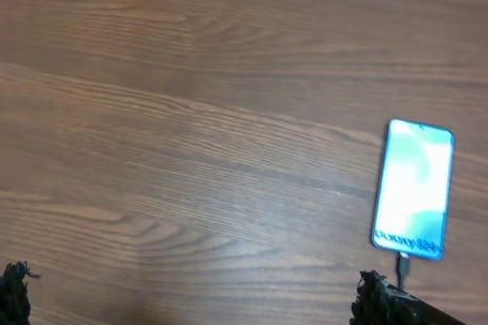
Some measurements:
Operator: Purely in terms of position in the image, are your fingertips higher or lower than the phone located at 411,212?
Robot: lower
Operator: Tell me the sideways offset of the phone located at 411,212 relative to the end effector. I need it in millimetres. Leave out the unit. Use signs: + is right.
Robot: +246
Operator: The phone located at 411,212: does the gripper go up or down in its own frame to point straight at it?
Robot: down
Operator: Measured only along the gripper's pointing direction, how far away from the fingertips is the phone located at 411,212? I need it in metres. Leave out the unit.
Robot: 0.264
